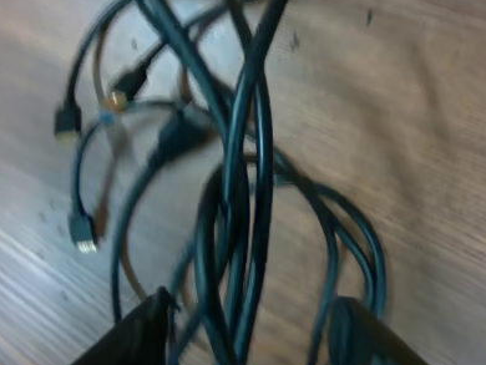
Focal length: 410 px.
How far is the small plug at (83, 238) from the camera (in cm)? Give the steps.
Physical span ~ 2.8 cm
Edges: (79, 213), (86, 252)
Apparent span = sqrt((86 - 79)**2 + (252 - 213)**2) = 40 px
Distance from the camera = focal length * physical span / apparent span = 410 * 2.8 / 40 = 28.7 cm
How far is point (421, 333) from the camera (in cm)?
21.5
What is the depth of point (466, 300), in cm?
20.8
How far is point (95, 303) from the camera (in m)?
0.279
